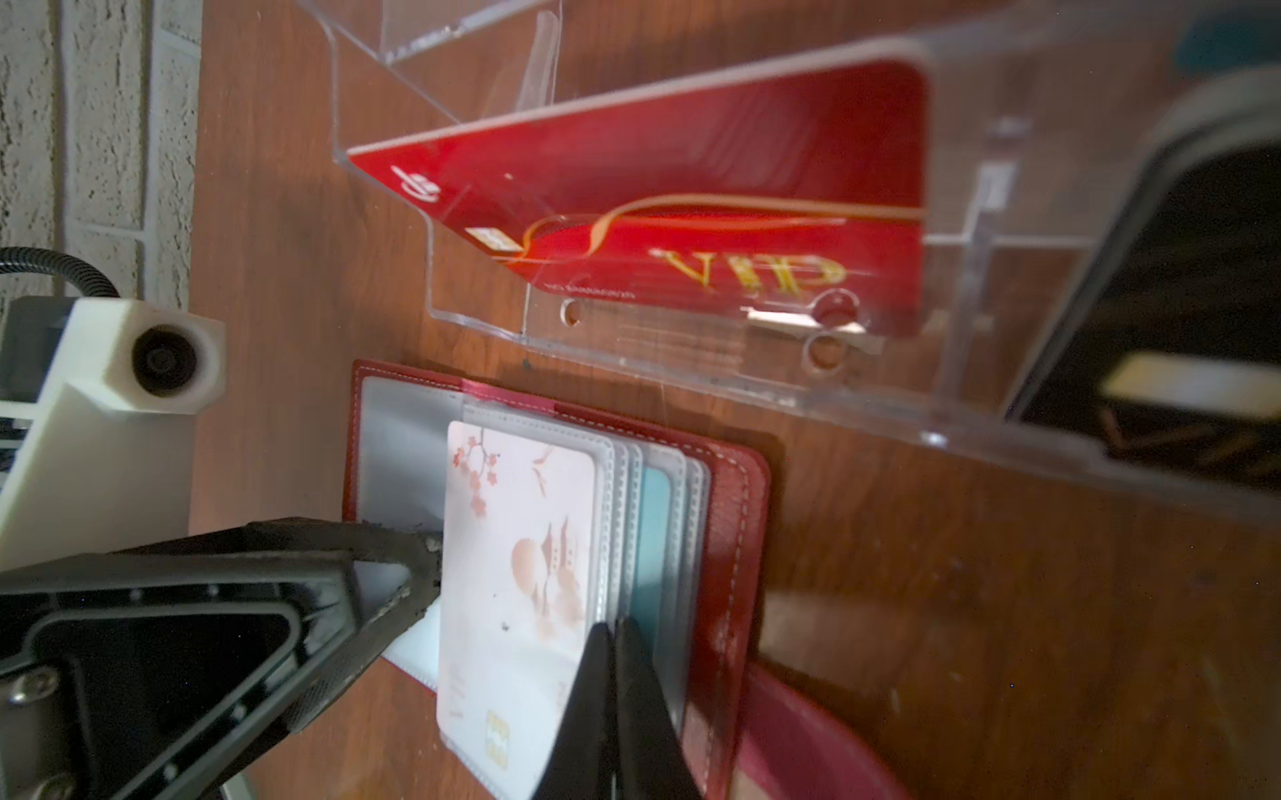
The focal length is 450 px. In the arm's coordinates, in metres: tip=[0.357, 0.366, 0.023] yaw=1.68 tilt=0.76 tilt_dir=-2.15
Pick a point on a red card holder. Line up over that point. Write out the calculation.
Red card holder: at (734, 527)
Spot straight below the gripper: (649, 616)
Gap right in the picture ≈ 0.022 m
Gap up in the picture ≈ 0.024 m
Picture right, in the arm's axes = (cos(yaw), sin(yaw)) = (cos(1.68), sin(1.68)) = (-0.109, 0.994)
Picture up, in the arm's axes = (-sin(yaw), cos(yaw)) = (-0.994, -0.109)
Move = gap right × picture right + gap up × picture up = 0.022 × (-0.109, 0.994) + 0.024 × (-0.994, -0.109) = (-0.026, 0.019) m
New position = tip + move = (0.357, 0.366) + (-0.026, 0.019) = (0.331, 0.385) m
Distance to move = √((-0.026)² + 0.019²) = 0.032 m
Lined up to begin with (within 0.02 m)? 0.032 ≥ 0.02, so no
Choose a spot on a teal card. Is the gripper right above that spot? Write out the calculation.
Teal card: at (651, 541)
Spot straight below the gripper: (649, 616)
Gap right in the picture ≈ 0.007 m
Gap up in the picture ≈ 0.021 m
Picture right, in the arm's axes = (cos(yaw), sin(yaw)) = (cos(1.68), sin(1.68)) = (-0.109, 0.994)
Picture up, in the arm's axes = (-sin(yaw), cos(yaw)) = (-0.994, -0.109)
Move = gap right × picture right + gap up × picture up = 0.007 × (-0.109, 0.994) + 0.021 × (-0.994, -0.109) = (-0.022, 0.005) m
New position = tip + move = (0.357, 0.366) + (-0.022, 0.005) = (0.335, 0.371) m
Distance to move = √((-0.022)² + 0.005²) = 0.023 m
Lined up (within 0.02 m)? 0.023 ≥ 0.02, so no
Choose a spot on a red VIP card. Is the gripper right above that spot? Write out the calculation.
Red VIP card: at (728, 207)
Spot straight below the gripper: (649, 616)
Gap right in the picture ≈ 0.034 m
Gap up in the picture ≈ 0.072 m
Picture right, in the arm's axes = (cos(yaw), sin(yaw)) = (cos(1.68), sin(1.68)) = (-0.109, 0.994)
Picture up, in the arm's axes = (-sin(yaw), cos(yaw)) = (-0.994, -0.109)
Move = gap right × picture right + gap up × picture up = 0.034 × (-0.109, 0.994) + 0.072 × (-0.994, -0.109) = (-0.075, 0.026) m
New position = tip + move = (0.357, 0.366) + (-0.075, 0.026) = (0.282, 0.392) m
Distance to move = √((-0.075)² + 0.026²) = 0.079 m
Lined up (within 0.02 m)? 0.079 ≥ 0.02, so no
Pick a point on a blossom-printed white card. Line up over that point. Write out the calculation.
Blossom-printed white card: at (516, 554)
Spot straight below the gripper: (649, 616)
Gap right in the picture ≈ -0.027 m
Gap up in the picture ≈ 0.013 m
Picture right, in the arm's axes = (cos(yaw), sin(yaw)) = (cos(1.68), sin(1.68)) = (-0.109, 0.994)
Picture up, in the arm's axes = (-sin(yaw), cos(yaw)) = (-0.994, -0.109)
Move = gap right × picture right + gap up × picture up = -0.027 × (-0.109, 0.994) + 0.013 × (-0.994, -0.109) = (-0.010, -0.028) m
New position = tip + move = (0.357, 0.366) + (-0.010, -0.028) = (0.347, 0.338) m
Distance to move = √((-0.010)² + (-0.028)²) = 0.030 m
Lined up to begin with (within 0.02 m)? 0.030 ≥ 0.02, so no
